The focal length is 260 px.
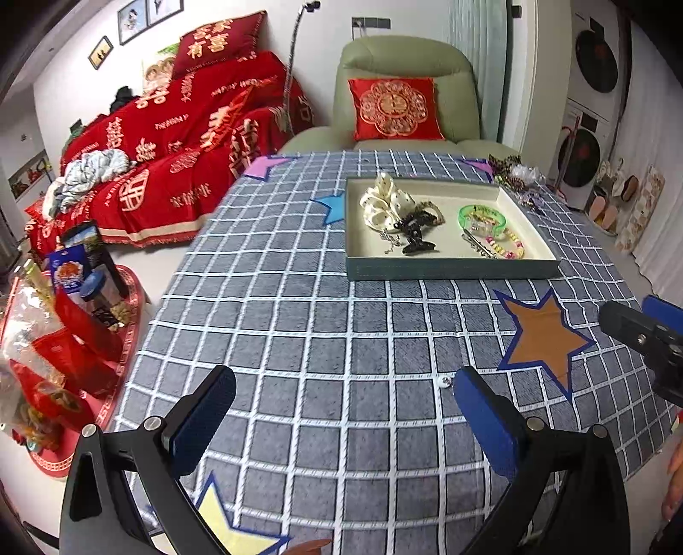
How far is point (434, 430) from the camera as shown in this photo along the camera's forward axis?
0.184m

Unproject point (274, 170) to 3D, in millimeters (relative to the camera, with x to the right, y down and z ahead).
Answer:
(-160, -277, 539)

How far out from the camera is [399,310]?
266mm

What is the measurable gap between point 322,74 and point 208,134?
2.752 feet

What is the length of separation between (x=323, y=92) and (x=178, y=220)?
1235mm

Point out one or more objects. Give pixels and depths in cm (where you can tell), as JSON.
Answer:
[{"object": "red sofa", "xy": [179, 141], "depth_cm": 126.3}, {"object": "cream scrunchie", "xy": [384, 205], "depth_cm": 35.6}, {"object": "bead bracelet", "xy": [507, 247]}, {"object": "green bangle", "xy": [482, 217]}, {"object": "grey checked cloth", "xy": [298, 341], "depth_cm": 24.8}, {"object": "green-walled tray", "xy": [448, 270], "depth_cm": 28.0}]

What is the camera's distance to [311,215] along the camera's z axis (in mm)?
393

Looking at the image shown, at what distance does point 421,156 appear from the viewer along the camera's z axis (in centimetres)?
57.2

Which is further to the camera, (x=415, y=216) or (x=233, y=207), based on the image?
(x=233, y=207)

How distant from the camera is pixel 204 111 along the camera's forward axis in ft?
3.902

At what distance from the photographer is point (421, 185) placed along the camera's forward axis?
1.354ft

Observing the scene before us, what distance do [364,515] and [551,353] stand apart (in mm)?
243

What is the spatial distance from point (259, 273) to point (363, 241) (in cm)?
13.8

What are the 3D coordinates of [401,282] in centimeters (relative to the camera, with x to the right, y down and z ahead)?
(6.5, -1.1, 29.2)

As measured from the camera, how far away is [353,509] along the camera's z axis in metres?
0.145

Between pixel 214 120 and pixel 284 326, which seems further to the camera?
pixel 214 120

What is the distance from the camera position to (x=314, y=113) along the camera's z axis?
4.904ft

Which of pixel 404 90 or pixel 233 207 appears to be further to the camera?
pixel 404 90
